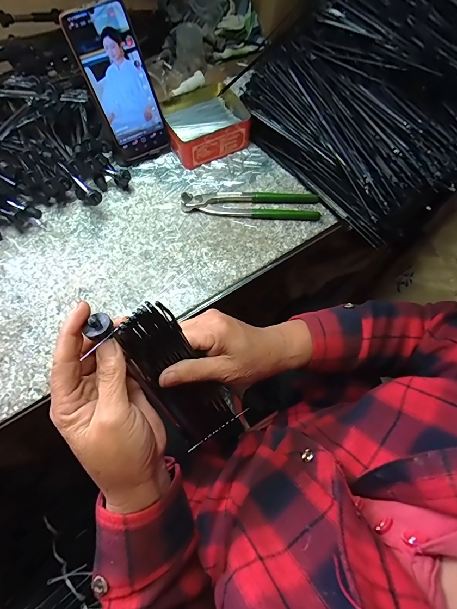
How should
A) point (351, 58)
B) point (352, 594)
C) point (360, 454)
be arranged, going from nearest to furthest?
point (352, 594) < point (360, 454) < point (351, 58)

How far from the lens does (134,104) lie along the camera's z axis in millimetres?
432

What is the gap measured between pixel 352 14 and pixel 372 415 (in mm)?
559

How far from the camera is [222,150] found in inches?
19.35

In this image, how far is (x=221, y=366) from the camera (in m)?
0.276

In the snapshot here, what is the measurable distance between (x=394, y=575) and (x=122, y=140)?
53.5 centimetres

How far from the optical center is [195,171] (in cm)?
49.1

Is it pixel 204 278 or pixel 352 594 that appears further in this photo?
pixel 204 278

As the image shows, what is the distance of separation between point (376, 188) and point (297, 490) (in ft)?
1.289

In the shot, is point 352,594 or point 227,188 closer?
point 352,594

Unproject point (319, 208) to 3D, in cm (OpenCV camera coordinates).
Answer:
(13.7, -14.5, 47.0)

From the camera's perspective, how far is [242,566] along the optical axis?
0.207m

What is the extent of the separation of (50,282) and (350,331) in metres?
0.373

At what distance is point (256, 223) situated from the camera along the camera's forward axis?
0.456 m

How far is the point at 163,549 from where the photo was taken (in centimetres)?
23.2

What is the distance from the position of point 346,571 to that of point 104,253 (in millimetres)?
410

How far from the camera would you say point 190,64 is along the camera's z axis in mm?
621

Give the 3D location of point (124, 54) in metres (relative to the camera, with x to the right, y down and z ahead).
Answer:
(-0.133, -0.319, 0.398)

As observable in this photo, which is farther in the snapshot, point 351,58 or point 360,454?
point 351,58

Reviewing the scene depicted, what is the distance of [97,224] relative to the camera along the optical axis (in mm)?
446

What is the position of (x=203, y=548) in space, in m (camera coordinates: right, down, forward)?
(-0.032, 0.312, 0.399)

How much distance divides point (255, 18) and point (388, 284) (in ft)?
2.132

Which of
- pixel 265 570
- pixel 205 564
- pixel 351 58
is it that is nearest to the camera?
pixel 265 570
